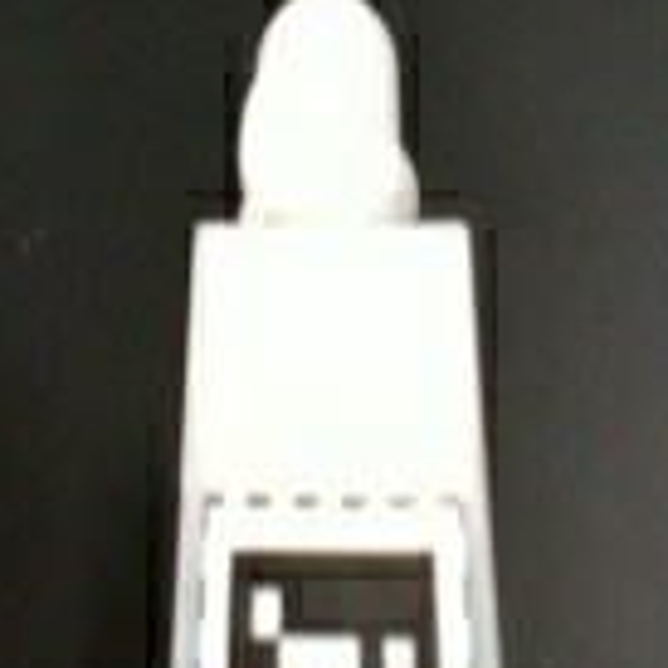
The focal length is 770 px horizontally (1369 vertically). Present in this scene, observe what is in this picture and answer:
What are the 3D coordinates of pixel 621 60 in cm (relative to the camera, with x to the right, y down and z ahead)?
(4.8, -2.6, 13.6)

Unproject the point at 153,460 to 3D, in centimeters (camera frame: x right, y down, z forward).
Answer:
(-2.6, 1.0, 11.0)

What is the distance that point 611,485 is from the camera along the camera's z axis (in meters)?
0.113

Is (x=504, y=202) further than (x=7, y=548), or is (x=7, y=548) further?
(x=504, y=202)

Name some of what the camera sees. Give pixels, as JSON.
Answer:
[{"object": "leg", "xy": [329, 114]}]

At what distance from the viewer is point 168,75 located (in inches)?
5.16

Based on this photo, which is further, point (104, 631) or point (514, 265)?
point (514, 265)

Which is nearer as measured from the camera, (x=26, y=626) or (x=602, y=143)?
(x=26, y=626)

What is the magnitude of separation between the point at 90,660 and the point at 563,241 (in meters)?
0.080

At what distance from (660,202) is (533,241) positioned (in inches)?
0.82

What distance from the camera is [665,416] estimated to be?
117 millimetres

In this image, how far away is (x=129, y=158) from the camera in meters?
0.126

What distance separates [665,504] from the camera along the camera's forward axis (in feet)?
0.369

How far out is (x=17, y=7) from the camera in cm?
13.4

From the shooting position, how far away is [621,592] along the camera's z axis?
0.356ft

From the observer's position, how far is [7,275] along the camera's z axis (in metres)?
0.118

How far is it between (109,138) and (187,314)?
0.024 meters

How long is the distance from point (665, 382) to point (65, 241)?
9.2 centimetres
